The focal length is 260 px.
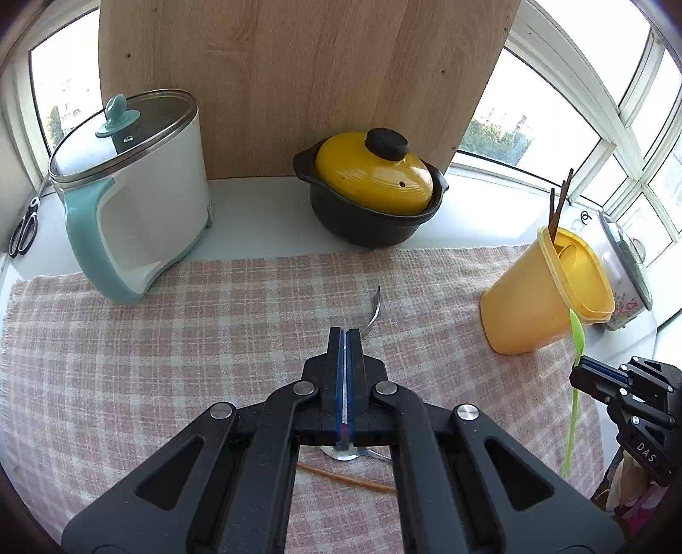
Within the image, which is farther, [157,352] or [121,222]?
[157,352]

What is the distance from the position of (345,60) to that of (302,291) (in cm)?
28.3

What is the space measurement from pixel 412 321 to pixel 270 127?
0.301 meters

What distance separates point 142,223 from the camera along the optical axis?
0.581ft

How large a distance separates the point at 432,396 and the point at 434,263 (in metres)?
0.176

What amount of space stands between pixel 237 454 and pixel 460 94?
1.513 feet

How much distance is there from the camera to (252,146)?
1.047ft

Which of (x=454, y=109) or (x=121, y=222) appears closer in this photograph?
(x=121, y=222)

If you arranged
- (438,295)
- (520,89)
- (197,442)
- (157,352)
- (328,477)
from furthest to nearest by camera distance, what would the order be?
(520,89), (438,295), (157,352), (328,477), (197,442)

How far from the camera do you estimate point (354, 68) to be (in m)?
0.259

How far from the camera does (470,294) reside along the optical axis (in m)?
0.322

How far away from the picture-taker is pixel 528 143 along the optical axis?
1.745ft

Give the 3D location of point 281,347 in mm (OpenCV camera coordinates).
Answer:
(-57, 72, 236)

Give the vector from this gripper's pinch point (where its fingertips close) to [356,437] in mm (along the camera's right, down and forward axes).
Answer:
(5, 17, -61)

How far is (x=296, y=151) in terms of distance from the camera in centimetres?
34.5

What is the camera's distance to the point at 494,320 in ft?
0.918

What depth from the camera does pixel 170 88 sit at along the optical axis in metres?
0.210

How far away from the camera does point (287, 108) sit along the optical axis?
0.288 metres

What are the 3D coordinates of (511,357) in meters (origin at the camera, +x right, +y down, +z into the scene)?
(0.225, 0.116, 0.283)

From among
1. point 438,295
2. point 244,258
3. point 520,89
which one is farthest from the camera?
point 520,89

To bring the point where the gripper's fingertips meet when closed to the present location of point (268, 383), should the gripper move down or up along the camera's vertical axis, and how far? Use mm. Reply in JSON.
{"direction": "down", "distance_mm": 67}

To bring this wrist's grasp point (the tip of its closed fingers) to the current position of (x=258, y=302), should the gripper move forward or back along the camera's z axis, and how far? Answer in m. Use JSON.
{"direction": "forward", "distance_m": 0.121}

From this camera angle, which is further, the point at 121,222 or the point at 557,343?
the point at 557,343

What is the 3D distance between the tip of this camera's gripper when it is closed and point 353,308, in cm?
14.5

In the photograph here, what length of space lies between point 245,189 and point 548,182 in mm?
951

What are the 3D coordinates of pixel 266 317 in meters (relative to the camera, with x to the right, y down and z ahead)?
(-0.073, 0.046, 0.245)

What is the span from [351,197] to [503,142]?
54.3 cm
